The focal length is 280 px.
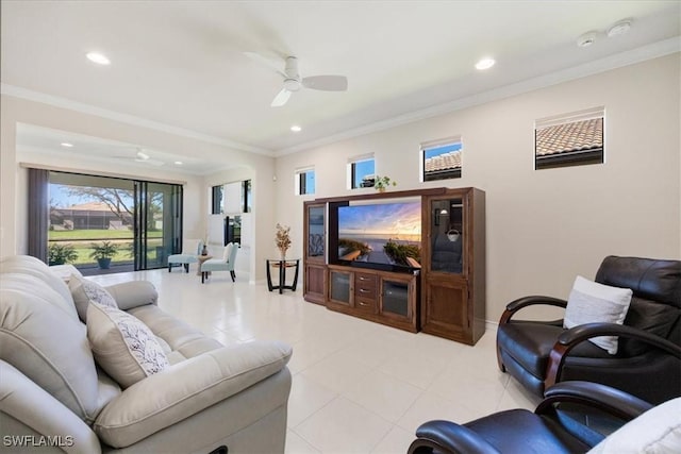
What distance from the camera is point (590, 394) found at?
1.12 metres

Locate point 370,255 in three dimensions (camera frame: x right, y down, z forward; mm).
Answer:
(426, 404, 3877)

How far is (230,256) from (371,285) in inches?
145

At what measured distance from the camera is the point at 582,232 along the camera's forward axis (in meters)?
2.71

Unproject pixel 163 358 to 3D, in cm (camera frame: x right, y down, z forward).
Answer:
(-80, 59, 124)

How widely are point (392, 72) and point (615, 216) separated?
2.53 m

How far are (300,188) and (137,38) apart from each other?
3453 mm

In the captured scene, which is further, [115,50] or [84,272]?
[84,272]

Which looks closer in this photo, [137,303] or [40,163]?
[137,303]

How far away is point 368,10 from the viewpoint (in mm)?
2012

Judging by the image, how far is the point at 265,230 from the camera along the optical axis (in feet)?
19.0

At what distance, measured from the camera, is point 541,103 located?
2.93 m

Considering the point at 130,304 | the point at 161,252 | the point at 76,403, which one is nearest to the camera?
the point at 76,403

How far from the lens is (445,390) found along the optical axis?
2072mm

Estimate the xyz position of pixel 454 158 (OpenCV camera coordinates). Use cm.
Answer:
(149, -89, 359)

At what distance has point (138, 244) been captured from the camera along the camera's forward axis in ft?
23.3

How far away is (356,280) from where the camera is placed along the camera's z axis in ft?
12.4

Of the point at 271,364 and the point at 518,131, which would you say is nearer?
the point at 271,364

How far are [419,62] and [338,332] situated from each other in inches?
117

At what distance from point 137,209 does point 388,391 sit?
25.2 ft

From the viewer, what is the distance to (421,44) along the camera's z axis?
93.4 inches

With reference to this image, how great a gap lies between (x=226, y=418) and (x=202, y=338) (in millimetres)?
947

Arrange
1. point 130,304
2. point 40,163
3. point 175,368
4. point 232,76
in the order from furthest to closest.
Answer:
point 40,163, point 232,76, point 130,304, point 175,368
